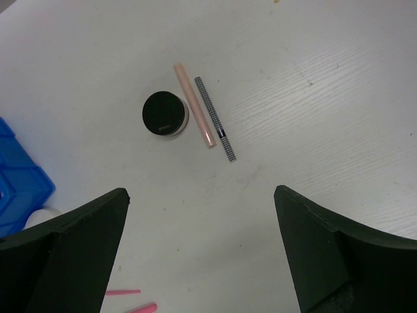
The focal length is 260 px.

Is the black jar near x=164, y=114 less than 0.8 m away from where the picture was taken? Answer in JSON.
{"result": true}

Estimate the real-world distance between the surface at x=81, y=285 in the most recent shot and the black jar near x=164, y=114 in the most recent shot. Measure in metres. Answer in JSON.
{"result_m": 0.281}

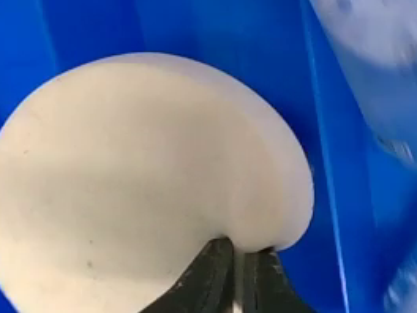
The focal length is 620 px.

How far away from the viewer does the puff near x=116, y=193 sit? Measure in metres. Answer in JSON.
{"result_m": 0.155}

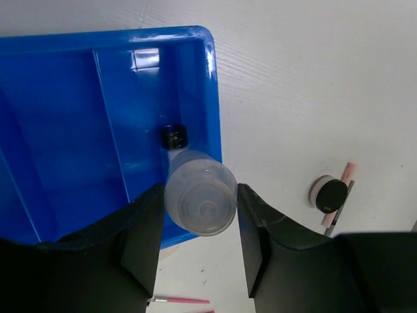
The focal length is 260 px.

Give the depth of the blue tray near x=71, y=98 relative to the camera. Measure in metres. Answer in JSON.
{"result_m": 0.249}

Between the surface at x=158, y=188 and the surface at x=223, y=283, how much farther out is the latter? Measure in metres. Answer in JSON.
{"result_m": 0.303}

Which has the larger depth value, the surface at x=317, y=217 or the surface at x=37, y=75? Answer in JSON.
{"result": "surface at x=317, y=217"}

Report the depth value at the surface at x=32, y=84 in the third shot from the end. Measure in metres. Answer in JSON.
{"result_m": 0.452}

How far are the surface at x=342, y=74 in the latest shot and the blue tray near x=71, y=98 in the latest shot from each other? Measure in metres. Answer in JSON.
{"result_m": 0.360}

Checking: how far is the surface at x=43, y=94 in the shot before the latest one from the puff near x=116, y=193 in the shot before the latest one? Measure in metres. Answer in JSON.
{"result_m": 0.029}

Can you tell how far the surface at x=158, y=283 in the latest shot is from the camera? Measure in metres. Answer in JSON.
{"result_m": 0.381}

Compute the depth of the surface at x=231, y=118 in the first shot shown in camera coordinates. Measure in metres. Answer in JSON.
{"result_m": 0.358}

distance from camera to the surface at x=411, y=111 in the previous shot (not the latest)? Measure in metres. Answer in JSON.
{"result_m": 0.165}

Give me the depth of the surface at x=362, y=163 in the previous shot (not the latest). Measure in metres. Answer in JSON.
{"result_m": 0.218}

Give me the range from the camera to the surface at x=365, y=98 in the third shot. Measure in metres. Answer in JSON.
{"result_m": 0.408}

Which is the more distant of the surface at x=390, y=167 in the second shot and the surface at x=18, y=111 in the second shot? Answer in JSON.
{"result": "surface at x=390, y=167 in the second shot"}

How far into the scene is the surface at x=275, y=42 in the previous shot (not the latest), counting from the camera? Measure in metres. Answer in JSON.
{"result_m": 0.230}

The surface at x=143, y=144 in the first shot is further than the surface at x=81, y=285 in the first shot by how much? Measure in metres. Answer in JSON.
{"result_m": 0.298}

